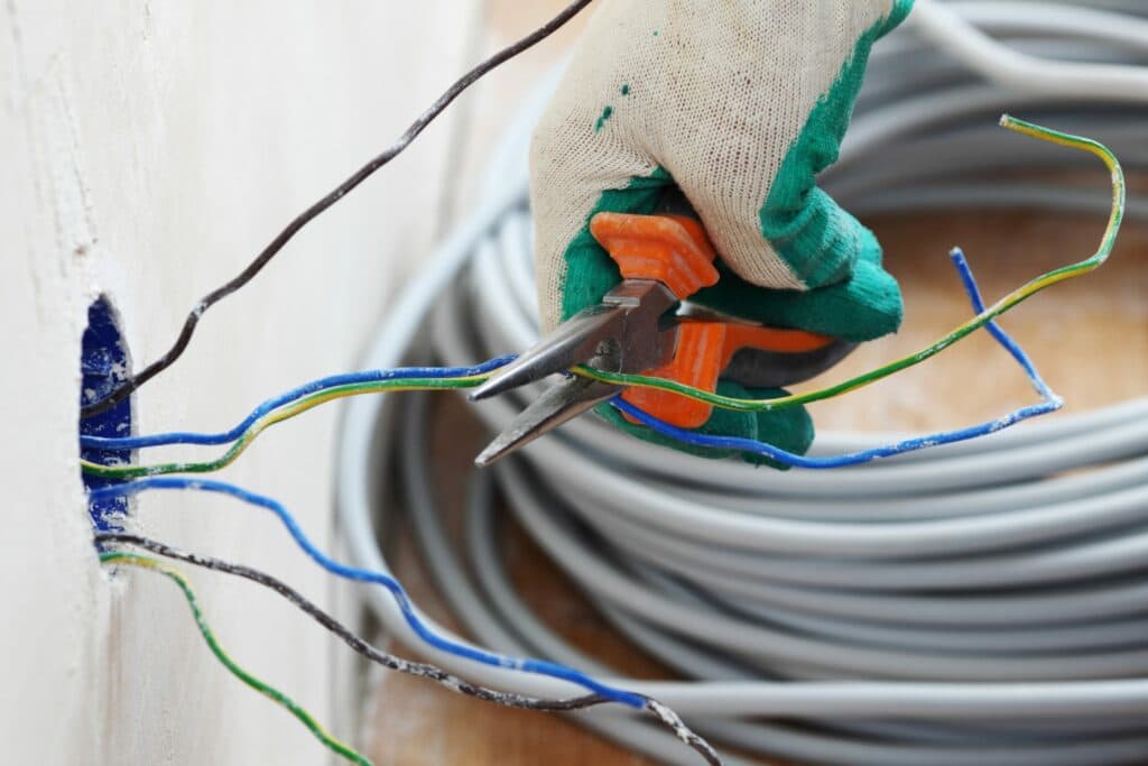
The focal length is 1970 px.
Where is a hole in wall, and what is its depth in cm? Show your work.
Location: (111, 422)
Edge pixels: (102, 295), (107, 529)
Size in pixels = sqrt((107 - 102)^2 + (529 - 295)^2) = 234 px
Physical size ≈ 6.0 cm
Depth = focal length * physical size / size in pixels = 1970 * 6.0 / 234 = 50.5 cm
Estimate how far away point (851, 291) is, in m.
0.578
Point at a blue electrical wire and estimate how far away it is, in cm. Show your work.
Location: (375, 578)
Edge pixels: (94, 490), (640, 707)
Size in pixels = sqrt((640 - 94)^2 + (707 - 490)^2) = 588 px
Physical size ≈ 16.7 cm
Depth = focal length * physical size / size in pixels = 1970 * 16.7 / 588 = 56.0 cm
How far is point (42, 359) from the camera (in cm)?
45.3
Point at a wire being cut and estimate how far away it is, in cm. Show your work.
Location: (796, 461)
Edge pixels: (89, 469), (1109, 251)
Size in pixels = sqrt((1109 - 89)^2 + (469 - 251)^2) = 1043 px
Physical size ≈ 27.5 cm
Depth = focal length * physical size / size in pixels = 1970 * 27.5 / 1043 = 51.9 cm
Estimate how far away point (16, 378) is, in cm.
43.9
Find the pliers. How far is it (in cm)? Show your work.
Location: (654, 333)
Edge pixels: (471, 395), (853, 343)
Size in pixels = sqrt((853 - 471)^2 + (395 - 343)^2) = 386 px
Physical size ≈ 10.5 cm
Depth = focal length * physical size / size in pixels = 1970 * 10.5 / 386 = 53.6 cm
